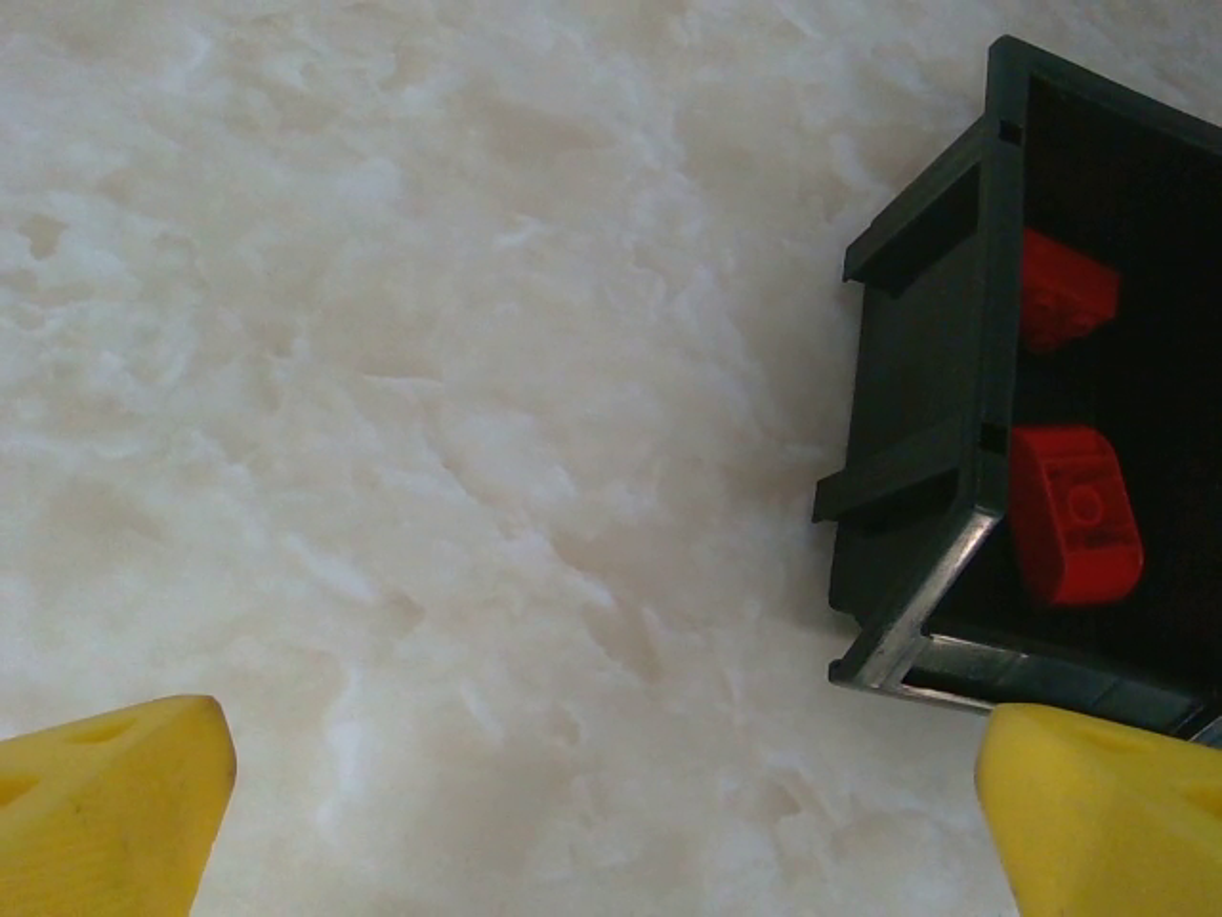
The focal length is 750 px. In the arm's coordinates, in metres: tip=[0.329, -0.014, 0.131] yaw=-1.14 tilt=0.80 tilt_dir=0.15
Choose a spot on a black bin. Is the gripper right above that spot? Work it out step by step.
Black bin: pixel (1072, 157)
Where the gripper would land: (480, 719)
Gap right in the picture ≈ 0.163 m
Gap up in the picture ≈ 0.165 m
Picture right, in the arm's axes = (cos(yaw), sin(yaw)) = (cos(-1.14), sin(-1.14)) = (0.418, -0.909)
Picture up, in the arm's axes = (-sin(yaw), cos(yaw)) = (0.909, 0.418)
Move = gap right × picture right + gap up × picture up = 0.163 × (0.418, -0.909) + 0.165 × (0.909, 0.418) = (0.218, -0.079) m
New position = tip + move = (0.329, -0.014) + (0.218, -0.079) = (0.547, -0.093) m
Length of the move = √(0.218² + (-0.079)²) = 0.232 m
Lined up (within 0.02 m)? 0.232 ≥ 0.02, so no
